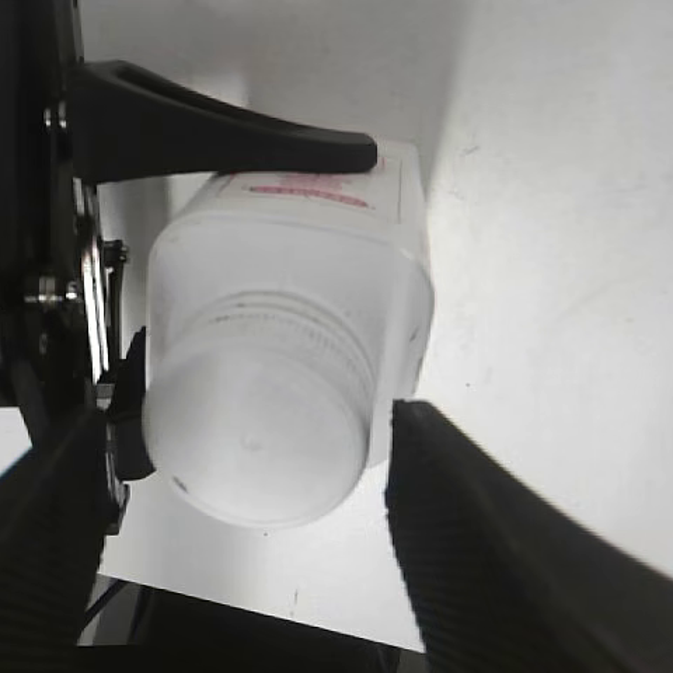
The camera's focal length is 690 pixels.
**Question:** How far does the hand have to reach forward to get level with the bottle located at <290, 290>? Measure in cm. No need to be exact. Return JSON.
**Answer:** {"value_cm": 2}

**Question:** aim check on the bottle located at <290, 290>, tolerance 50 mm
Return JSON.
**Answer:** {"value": true}

